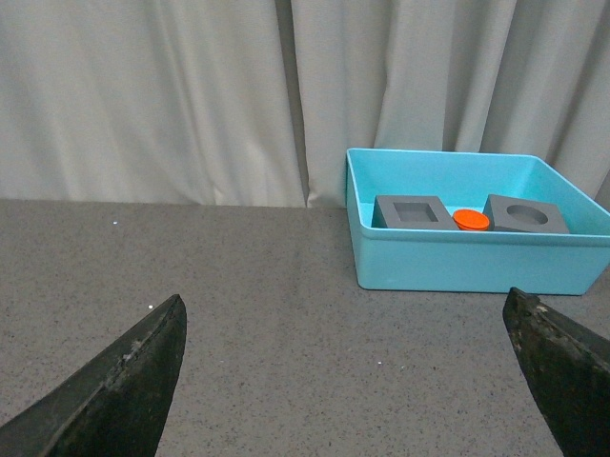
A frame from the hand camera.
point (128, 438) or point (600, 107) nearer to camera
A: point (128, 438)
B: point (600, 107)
A
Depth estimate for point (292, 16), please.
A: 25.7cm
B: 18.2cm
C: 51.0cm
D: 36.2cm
C
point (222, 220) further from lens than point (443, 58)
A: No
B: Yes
B
